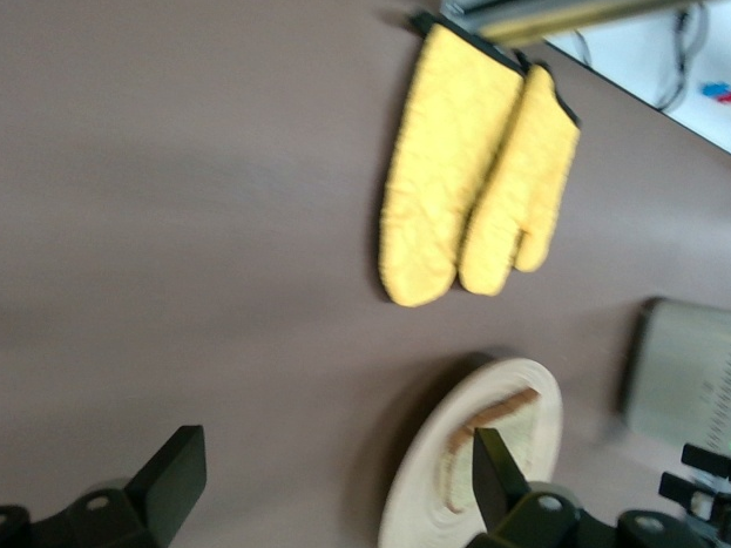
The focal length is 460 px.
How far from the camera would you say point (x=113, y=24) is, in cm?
about 24 cm
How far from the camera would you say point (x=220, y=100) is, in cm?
about 28 cm
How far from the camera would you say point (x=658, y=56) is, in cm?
about 62 cm
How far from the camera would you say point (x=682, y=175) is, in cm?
about 79 cm
